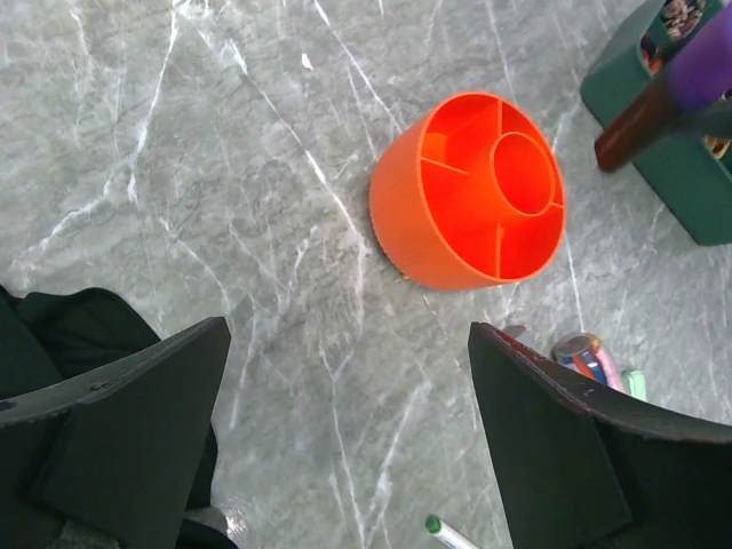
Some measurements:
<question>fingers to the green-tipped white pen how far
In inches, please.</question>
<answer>11.4</answer>
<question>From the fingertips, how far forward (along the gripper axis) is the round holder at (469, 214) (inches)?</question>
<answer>6.5</answer>
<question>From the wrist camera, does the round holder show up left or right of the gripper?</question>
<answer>right</answer>
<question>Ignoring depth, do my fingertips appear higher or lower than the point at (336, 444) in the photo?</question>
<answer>higher</answer>
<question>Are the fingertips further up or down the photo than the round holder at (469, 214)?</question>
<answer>down</answer>
